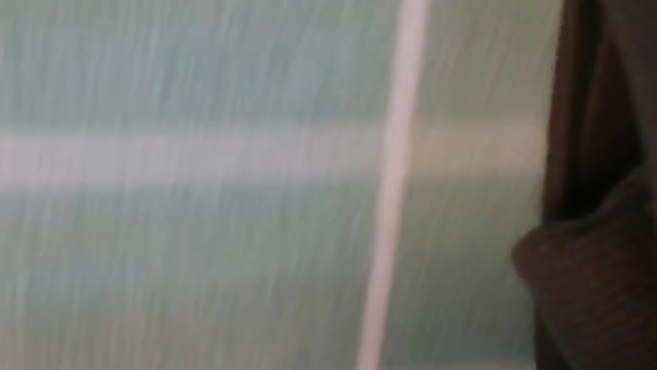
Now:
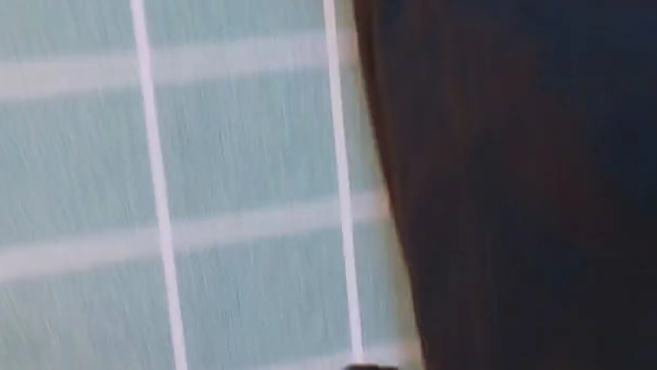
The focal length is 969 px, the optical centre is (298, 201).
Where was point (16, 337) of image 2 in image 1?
out of view
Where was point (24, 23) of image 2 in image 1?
out of view
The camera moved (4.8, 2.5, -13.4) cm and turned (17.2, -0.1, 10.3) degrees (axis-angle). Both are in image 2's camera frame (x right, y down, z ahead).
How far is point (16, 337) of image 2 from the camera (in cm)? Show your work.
Same point in image 1: out of view, so can't triangulate
Depth by eye ≈ 23.8 cm
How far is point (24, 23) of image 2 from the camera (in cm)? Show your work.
Same point in image 1: out of view, so can't triangulate
Depth by eye ≈ 22.7 cm
